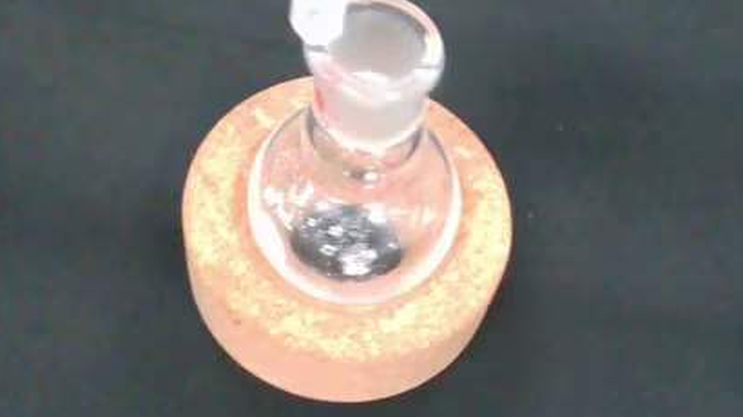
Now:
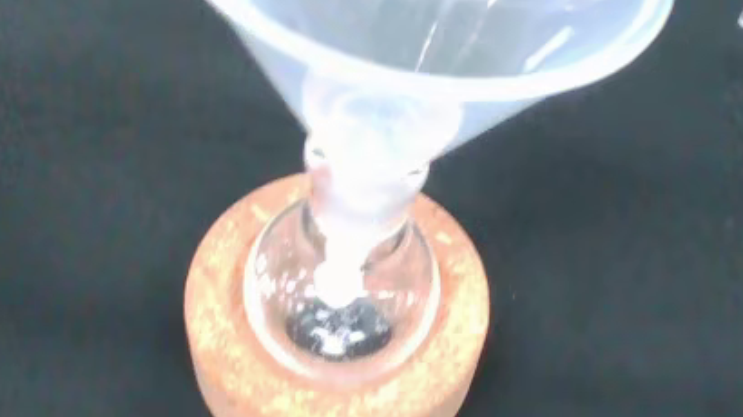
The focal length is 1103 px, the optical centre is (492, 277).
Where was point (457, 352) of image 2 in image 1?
[478, 275]
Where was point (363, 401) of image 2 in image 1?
[378, 325]
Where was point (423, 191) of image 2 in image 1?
[437, 99]
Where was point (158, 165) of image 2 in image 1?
[149, 64]
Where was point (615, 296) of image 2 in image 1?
[636, 218]
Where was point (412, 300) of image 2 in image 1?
[429, 217]
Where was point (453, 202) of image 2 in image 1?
[470, 114]
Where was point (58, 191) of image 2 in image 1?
[41, 88]
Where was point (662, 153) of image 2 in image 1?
[686, 66]
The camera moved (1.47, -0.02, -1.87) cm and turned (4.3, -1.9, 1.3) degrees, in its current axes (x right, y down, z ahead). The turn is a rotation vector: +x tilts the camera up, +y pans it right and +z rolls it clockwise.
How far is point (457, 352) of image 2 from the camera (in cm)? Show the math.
In image 1: (478, 275)
Lens distortion: small
Without the rotation = (478, 275) rotated by (-4.3, 1.9, -1.3) degrees = (516, 358)
Parallax in x = 516 - 457 = 59 px
Pixels from centre = 516 - 492 = 24 px
Depth = (focal length * move right - pixels from centre * move ahead) / parallax = (1103 * 1.47 - 24 * (-1.87)) / 59 = (1621.41 - (-44.88)) / 59 = 1666.29 / 59 = 28.2 cm
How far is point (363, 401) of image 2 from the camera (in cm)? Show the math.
In image 1: (378, 325)
Lens distortion: small
Without the rotation = (378, 325) rotated by (-4.3, 1.9, -1.3) degrees = (416, 410)
Parallax in x = 416 - 363 = 53 px
Pixels from centre = 416 - 492 = -76 px
Depth = (focal length * move right - pixels from centre * move ahead) / parallax = (1103 * 1.47 - (-76) * (-1.87)) / 53 = (1621.41 - 142.12) / 53 = 1479.29 / 53 = 27.9 cm
